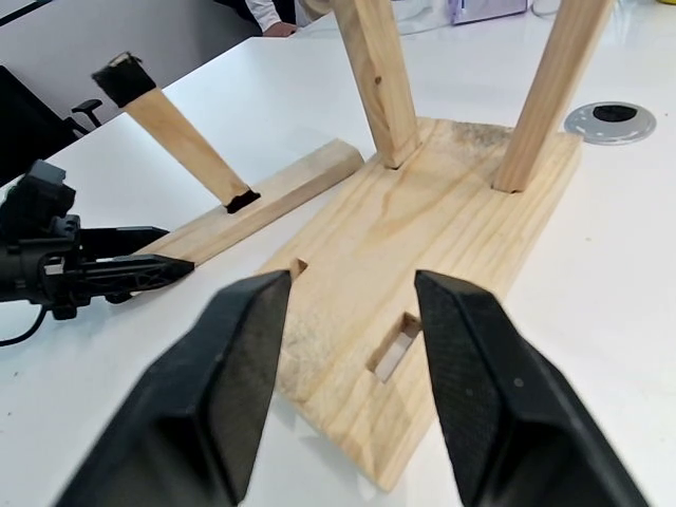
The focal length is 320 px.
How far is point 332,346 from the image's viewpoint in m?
0.16

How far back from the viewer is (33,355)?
0.26 meters

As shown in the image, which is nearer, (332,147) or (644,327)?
(644,327)

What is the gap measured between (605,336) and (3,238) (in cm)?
35.7

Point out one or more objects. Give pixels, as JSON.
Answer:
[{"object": "cable grommet", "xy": [613, 116]}]

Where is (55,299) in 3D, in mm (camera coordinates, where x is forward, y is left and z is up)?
(223, 201, -21)

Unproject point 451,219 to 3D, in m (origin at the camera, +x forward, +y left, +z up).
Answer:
(0.196, -0.066, 0.030)

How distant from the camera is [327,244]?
0.696 ft

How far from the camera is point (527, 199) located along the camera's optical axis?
190 mm

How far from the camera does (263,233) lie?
0.28 m

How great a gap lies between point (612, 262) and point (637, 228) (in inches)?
1.21

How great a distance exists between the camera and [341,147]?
0.30 m

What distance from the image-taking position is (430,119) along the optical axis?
272mm

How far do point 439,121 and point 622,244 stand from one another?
0.16m

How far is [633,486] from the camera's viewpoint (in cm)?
4.2

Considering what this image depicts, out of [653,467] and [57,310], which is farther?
[57,310]

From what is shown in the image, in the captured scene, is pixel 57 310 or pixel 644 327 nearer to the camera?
pixel 644 327

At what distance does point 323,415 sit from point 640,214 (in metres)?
0.21
